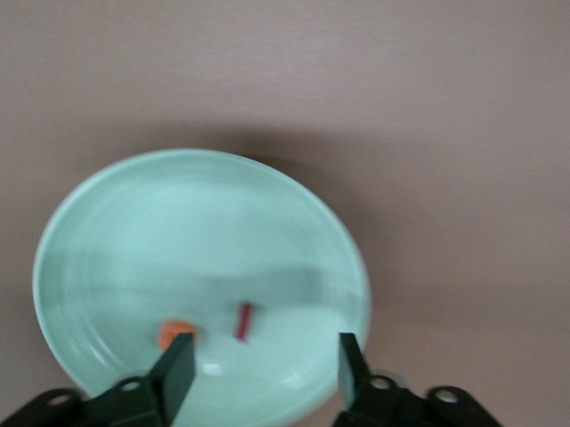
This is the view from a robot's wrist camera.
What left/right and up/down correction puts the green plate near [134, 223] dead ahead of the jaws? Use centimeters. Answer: left by 8.3 / up by 5.4
